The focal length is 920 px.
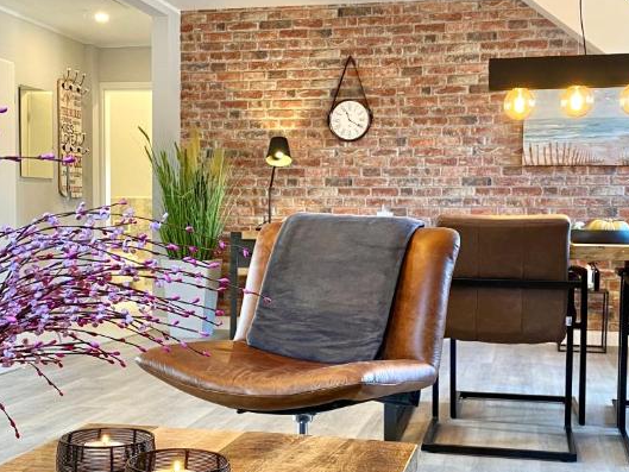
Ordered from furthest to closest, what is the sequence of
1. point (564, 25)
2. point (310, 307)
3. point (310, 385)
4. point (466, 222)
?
point (564, 25) → point (466, 222) → point (310, 307) → point (310, 385)

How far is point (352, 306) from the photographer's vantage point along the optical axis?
8.92 feet

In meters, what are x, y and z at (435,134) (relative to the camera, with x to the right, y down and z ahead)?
(0.92, -0.76, 7.08)

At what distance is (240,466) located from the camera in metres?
1.58

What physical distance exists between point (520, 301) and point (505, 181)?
3.49 metres

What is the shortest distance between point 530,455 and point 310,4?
4742mm

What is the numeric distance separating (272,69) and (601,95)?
98.1 inches

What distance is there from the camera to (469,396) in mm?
4401

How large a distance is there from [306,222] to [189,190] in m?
3.88

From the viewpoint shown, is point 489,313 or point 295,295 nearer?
point 295,295

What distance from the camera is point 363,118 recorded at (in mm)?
7184

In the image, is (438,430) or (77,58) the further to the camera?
(77,58)

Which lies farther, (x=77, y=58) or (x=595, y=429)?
(x=77, y=58)

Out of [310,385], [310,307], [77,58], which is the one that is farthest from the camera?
[77,58]

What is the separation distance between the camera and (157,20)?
7.29m

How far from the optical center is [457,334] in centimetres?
368

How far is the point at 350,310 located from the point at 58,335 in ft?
5.53

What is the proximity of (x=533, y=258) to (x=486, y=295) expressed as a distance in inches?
9.1

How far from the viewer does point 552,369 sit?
17.9 ft

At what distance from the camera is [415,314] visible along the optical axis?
266 cm

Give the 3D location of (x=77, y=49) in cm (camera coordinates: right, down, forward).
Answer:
(-225, -177, 885)

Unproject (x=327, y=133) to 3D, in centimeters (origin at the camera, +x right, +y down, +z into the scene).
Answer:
(10, -79, 726)

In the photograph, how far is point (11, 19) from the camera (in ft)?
25.0
